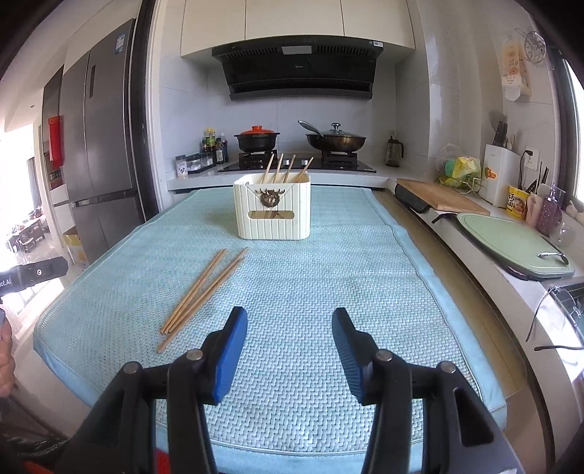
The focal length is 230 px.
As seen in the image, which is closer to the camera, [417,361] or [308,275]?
[417,361]

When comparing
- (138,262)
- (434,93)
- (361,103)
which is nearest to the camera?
(138,262)

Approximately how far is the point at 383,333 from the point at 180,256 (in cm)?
40.8

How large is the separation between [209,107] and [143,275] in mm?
1392

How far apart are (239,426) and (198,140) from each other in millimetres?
1458

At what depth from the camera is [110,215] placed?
1025 millimetres

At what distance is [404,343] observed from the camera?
23.8 cm

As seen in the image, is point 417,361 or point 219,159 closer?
point 417,361

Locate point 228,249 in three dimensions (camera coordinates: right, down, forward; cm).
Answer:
(-12.7, -0.7, 46.2)

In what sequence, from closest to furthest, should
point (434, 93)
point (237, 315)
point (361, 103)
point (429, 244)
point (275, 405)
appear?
point (237, 315) → point (275, 405) → point (429, 244) → point (434, 93) → point (361, 103)

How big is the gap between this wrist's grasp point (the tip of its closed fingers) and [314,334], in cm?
15.4

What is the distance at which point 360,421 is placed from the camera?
159 millimetres

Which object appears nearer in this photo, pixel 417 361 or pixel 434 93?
pixel 417 361

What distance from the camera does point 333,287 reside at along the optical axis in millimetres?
345

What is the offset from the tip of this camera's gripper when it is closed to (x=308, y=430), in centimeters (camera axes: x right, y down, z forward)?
(1.7, 12.6, 2.7)

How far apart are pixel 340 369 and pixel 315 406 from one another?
0.173ft

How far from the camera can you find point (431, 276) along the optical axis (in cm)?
35.0

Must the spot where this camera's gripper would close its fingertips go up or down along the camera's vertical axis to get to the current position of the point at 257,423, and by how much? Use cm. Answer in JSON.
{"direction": "down", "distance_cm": 12.3}

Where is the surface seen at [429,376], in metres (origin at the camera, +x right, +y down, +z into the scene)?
(0.054, 0.048, 0.064)

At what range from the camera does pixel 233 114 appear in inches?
50.12

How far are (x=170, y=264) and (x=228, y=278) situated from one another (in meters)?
0.15

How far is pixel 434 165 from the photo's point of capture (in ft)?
2.79

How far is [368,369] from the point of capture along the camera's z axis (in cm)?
6.9

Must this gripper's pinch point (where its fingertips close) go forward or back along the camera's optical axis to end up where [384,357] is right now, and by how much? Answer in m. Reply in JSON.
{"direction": "back", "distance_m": 0.056}

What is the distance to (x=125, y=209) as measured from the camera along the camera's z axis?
987 mm

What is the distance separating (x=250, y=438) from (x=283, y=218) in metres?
0.40

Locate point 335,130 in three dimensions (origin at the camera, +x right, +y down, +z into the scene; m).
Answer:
(0.247, -0.641, 1.038)
